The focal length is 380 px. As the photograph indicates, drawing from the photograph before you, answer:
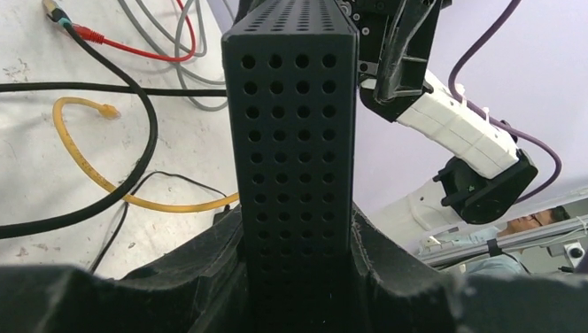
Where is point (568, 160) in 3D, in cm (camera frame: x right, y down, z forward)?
(68.1, -1.4, 90.6)

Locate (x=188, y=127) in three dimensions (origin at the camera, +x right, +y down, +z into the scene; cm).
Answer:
(-16.1, -6.0, 59.4)

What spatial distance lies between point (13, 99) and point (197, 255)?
356 millimetres

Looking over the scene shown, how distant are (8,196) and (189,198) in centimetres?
23.8

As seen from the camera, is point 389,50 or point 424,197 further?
point 424,197

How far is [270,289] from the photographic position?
70mm

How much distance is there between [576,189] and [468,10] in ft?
1.83

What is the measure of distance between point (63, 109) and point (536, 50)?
34.97 inches

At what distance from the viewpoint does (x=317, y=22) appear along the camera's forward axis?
3.14 inches

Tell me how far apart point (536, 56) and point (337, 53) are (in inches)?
36.72

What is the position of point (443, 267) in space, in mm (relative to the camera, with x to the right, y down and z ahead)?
(381, 256, 959)

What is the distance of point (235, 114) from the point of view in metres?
0.08

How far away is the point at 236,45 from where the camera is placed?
0.07m

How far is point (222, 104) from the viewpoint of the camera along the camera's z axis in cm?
71.1

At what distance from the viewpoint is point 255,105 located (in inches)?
3.00

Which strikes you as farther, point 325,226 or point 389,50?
point 389,50

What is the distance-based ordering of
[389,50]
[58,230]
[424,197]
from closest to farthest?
[389,50] → [58,230] → [424,197]

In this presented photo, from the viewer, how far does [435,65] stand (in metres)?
0.81

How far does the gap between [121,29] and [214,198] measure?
0.27m

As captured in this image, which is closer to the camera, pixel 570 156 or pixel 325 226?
pixel 325 226

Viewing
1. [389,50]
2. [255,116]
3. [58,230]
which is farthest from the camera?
[58,230]

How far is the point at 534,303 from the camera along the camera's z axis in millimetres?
32

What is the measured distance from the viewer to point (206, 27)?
2.498 feet
